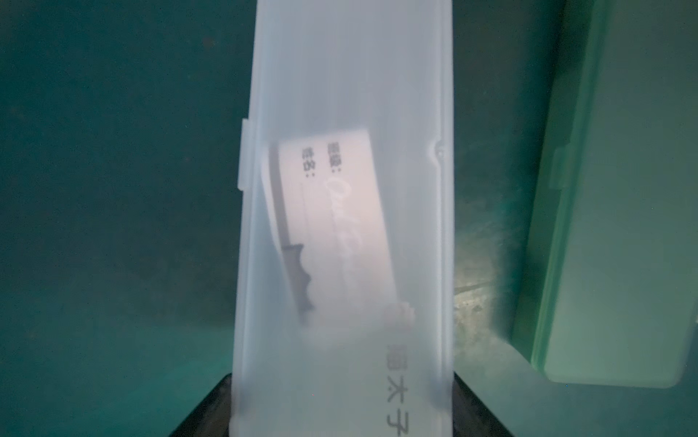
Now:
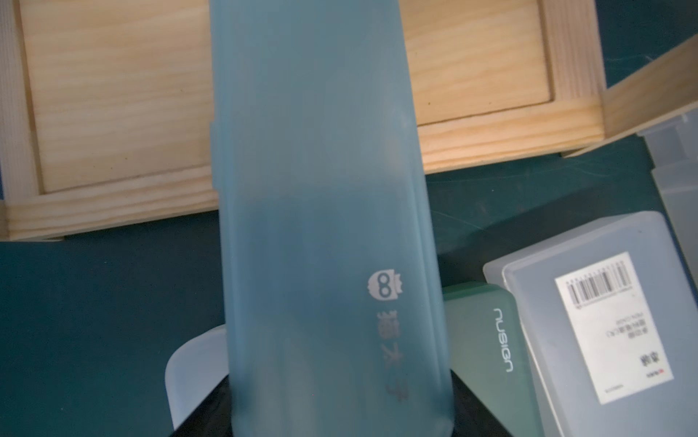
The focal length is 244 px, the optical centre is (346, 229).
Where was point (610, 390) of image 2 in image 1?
out of view
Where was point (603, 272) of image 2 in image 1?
out of view
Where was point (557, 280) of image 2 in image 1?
out of view
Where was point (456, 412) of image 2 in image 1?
on the gripper
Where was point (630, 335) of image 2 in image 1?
out of view
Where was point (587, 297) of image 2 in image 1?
out of view
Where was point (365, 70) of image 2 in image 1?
out of view
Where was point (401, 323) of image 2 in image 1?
moved
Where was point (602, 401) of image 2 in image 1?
out of view
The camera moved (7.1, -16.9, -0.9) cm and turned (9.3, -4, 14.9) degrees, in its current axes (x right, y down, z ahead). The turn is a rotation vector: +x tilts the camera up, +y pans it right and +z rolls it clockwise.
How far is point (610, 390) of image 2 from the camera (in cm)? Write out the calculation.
Same point in image 1: out of view, so can't triangulate
Depth: about 11.0 cm
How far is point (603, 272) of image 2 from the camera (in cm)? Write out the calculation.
Same point in image 1: out of view, so can't triangulate
Depth: about 10.9 cm
